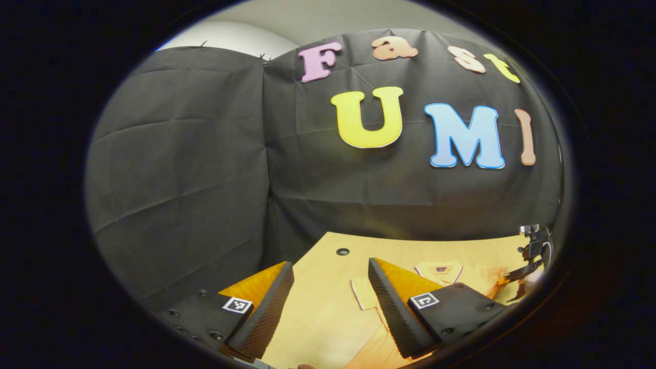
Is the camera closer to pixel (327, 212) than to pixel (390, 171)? No.
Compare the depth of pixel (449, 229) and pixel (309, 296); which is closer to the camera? The nearer one is pixel (309, 296).
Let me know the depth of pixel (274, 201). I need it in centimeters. Approximately 107.8 centimeters.
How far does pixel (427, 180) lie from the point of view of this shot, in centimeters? Somewhere near 63.2 centimeters.
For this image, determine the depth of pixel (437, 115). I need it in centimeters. Close to 55.5 centimeters.
